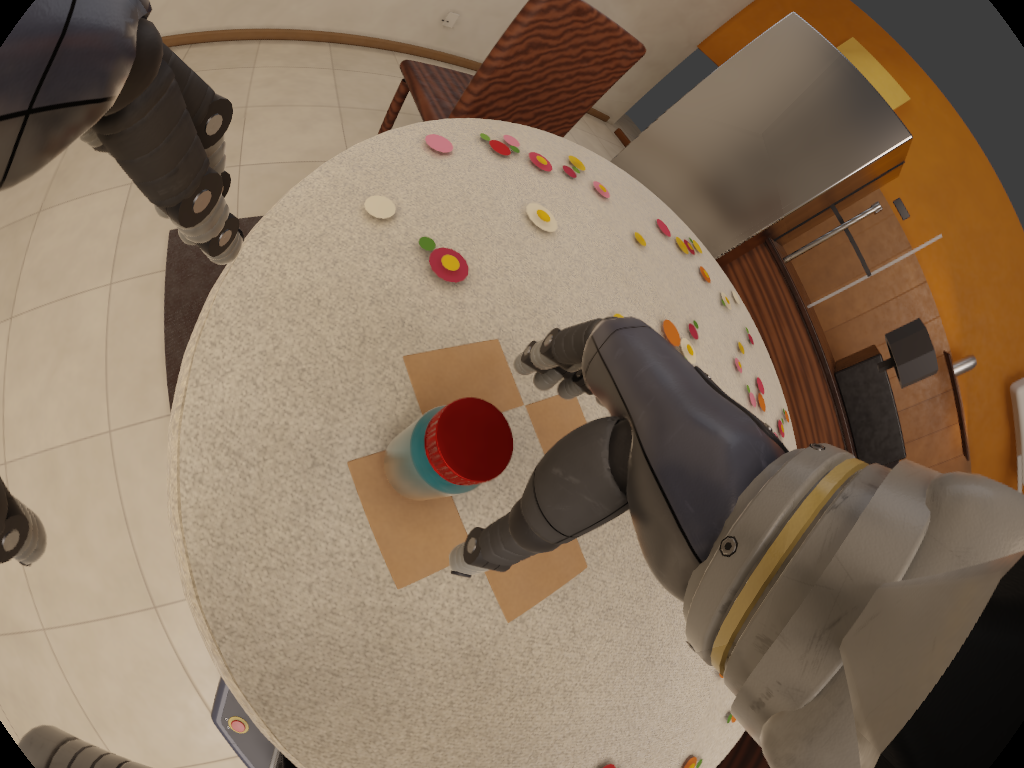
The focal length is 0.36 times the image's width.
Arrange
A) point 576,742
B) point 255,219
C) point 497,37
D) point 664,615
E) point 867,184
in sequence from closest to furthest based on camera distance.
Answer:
1. point 576,742
2. point 664,615
3. point 255,219
4. point 867,184
5. point 497,37

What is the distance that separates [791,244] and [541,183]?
307.6cm

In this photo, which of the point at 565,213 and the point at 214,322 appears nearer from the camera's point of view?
the point at 214,322

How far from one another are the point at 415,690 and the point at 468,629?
0.283 feet

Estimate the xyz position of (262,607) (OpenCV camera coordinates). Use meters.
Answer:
(-0.212, 0.190, 0.223)

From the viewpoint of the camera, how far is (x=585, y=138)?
9.204ft

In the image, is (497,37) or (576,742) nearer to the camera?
(576,742)

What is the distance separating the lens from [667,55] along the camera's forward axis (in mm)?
2473

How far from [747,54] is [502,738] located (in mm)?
2703

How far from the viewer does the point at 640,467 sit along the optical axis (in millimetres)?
82

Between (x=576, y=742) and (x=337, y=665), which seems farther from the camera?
(x=576, y=742)

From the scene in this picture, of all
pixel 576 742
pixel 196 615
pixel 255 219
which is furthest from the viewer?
pixel 255 219

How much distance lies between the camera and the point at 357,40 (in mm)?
1622

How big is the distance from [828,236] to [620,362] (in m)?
2.283

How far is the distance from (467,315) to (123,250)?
4.450 ft

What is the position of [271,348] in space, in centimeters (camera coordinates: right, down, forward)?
(-23.3, -3.4, 30.4)

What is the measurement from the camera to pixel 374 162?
0.447 meters

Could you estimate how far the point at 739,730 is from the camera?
46.7cm

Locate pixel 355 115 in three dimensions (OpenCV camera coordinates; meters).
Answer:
(-0.814, -1.397, 1.445)

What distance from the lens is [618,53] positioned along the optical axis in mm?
748

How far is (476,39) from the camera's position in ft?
6.534

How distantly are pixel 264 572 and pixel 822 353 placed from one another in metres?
2.357

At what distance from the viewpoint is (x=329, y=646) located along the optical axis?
24.0 centimetres
